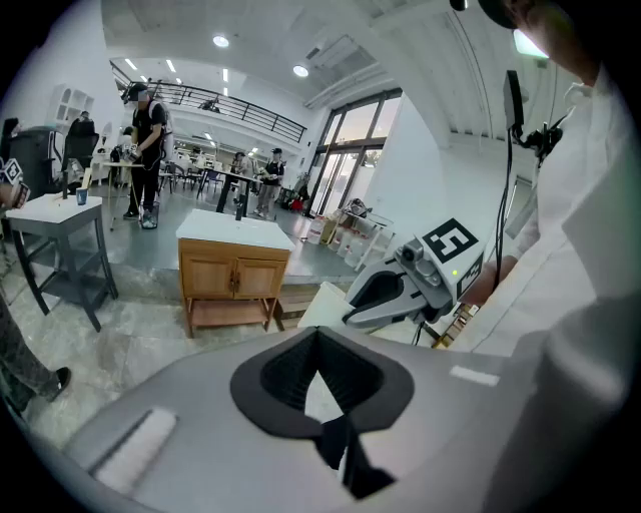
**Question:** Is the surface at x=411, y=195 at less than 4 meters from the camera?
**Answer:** yes

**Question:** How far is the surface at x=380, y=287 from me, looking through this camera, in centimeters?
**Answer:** 21.1 centimeters

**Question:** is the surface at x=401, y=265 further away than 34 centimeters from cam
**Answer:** no

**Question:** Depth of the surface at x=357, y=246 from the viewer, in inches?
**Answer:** 88.4 inches

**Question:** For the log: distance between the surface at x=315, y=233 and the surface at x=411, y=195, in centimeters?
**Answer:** 175.4 centimeters

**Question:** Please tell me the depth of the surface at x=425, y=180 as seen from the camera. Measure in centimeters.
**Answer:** 199.0 centimeters

